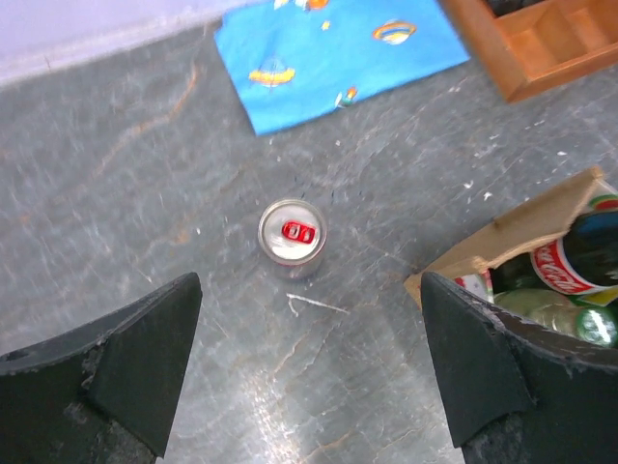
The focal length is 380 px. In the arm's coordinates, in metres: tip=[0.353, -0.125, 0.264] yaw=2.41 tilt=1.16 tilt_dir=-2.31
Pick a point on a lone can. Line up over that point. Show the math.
Lone can: at (293, 232)
Where the gripper would land: (307, 317)
Gap right in the picture ≈ -0.010 m
Gap up in the picture ≈ 0.055 m
Picture right, in the arm's axes = (cos(yaw), sin(yaw)) = (cos(2.41), sin(2.41)) = (-0.744, 0.668)
Picture up, in the arm's axes = (-sin(yaw), cos(yaw)) = (-0.668, -0.744)
Move = gap right × picture right + gap up × picture up = -0.010 × (-0.744, 0.668) + 0.055 × (-0.668, -0.744) = (-0.029, -0.048) m
Target = tip + move = (0.353, -0.125) + (-0.029, -0.048) = (0.324, -0.173) m
Distance to move = √((-0.029)² + (-0.048)²) = 0.056 m
Lined up to begin with (within 0.02 m)? 0.056 ≥ 0.02, so no
